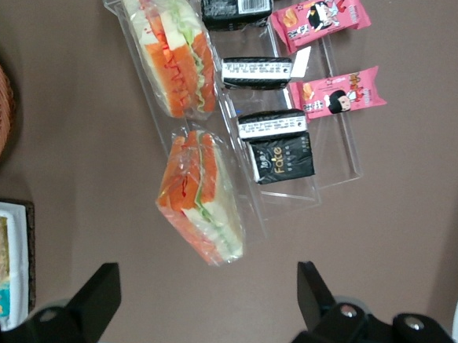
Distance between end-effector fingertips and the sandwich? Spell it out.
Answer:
eight centimetres
